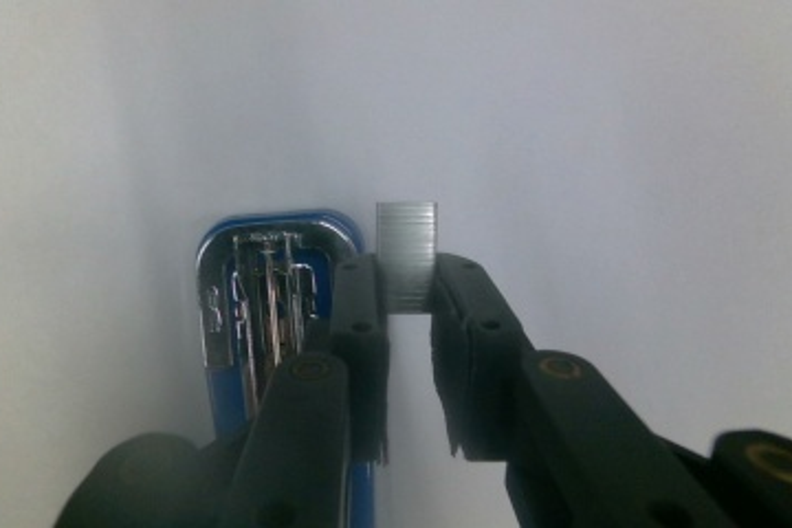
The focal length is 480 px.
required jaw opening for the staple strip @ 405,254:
1.3 centimetres
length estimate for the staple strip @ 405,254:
2.5 centimetres
